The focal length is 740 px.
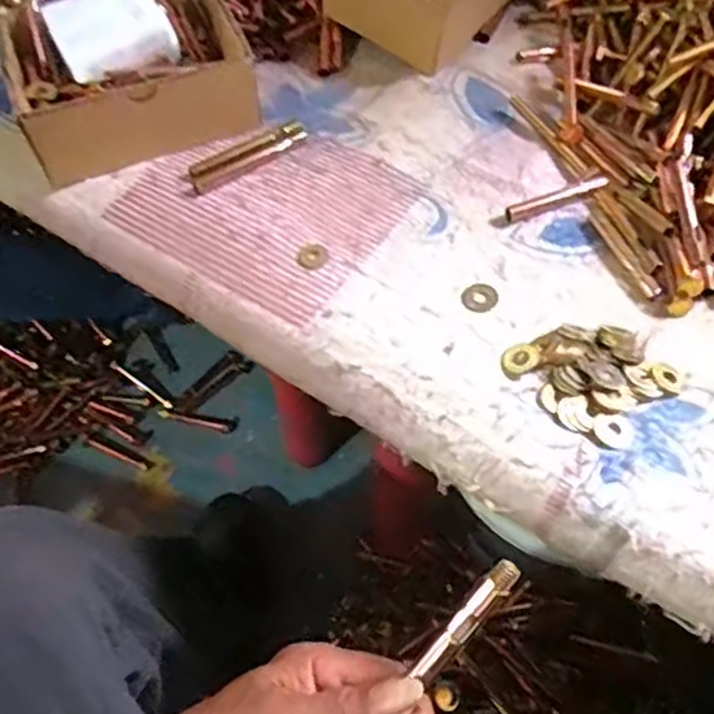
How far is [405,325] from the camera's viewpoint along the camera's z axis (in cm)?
51.3

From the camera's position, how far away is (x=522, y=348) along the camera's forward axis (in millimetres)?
497

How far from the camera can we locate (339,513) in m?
0.967

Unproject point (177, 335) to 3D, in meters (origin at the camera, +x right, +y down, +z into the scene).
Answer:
(-0.279, -0.033, 1.145)

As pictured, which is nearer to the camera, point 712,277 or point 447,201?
point 712,277

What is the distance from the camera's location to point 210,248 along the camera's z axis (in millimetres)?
555

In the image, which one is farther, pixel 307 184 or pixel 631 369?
pixel 307 184

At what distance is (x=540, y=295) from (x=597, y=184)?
118 mm

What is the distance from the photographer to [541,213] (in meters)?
0.572

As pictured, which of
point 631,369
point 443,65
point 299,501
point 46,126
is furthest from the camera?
point 299,501

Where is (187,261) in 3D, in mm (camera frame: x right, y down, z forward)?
(-128, -72, 555)

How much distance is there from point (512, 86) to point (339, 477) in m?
0.556

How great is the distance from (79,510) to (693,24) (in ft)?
2.917

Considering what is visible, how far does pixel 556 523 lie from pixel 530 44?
1.576 ft

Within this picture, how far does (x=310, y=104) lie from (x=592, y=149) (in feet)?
0.814

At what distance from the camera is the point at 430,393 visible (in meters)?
0.483

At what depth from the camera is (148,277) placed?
57.9 centimetres

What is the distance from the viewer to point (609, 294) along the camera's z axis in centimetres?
52.9

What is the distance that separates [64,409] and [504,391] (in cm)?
74.9

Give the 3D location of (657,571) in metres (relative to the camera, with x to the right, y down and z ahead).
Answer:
(0.169, 0.121, 0.414)

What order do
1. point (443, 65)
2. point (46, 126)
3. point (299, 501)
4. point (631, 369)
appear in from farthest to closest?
point (299, 501)
point (443, 65)
point (46, 126)
point (631, 369)

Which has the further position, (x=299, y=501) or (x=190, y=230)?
(x=299, y=501)

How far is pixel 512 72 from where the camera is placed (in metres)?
0.669
